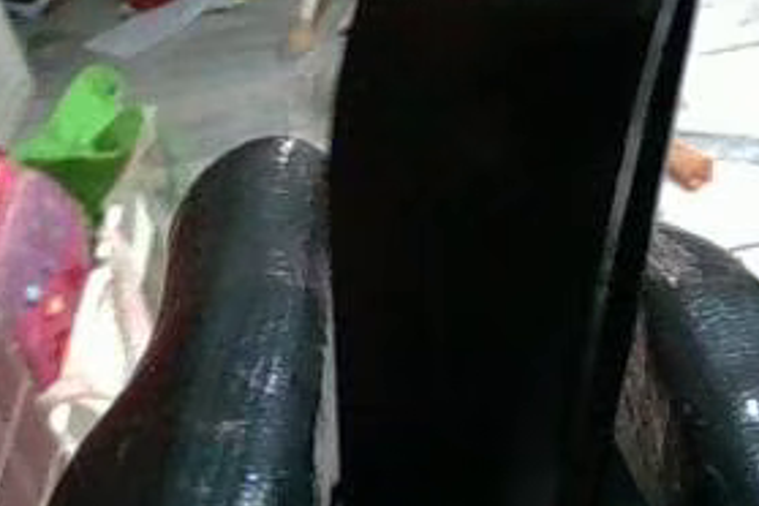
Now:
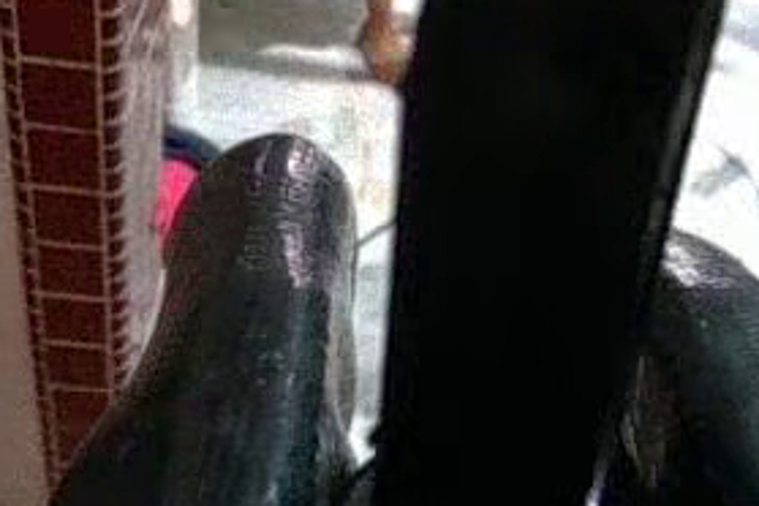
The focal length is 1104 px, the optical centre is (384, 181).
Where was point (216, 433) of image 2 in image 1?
on the gripper
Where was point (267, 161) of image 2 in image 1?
on the gripper
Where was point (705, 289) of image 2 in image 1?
on the gripper
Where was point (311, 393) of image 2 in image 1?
on the gripper
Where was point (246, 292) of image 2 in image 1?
on the gripper
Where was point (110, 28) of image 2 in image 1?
out of view
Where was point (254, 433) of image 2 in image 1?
on the gripper
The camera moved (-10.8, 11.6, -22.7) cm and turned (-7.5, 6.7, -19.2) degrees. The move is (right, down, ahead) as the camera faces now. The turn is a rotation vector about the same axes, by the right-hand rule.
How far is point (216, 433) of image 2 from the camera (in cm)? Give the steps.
Same point in image 1: it moves with the camera, so can't triangulate
Depth by eye ≈ 6.1 cm
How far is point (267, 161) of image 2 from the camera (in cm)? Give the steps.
Same point in image 1: it moves with the camera, so can't triangulate
Depth by eye ≈ 9.2 cm
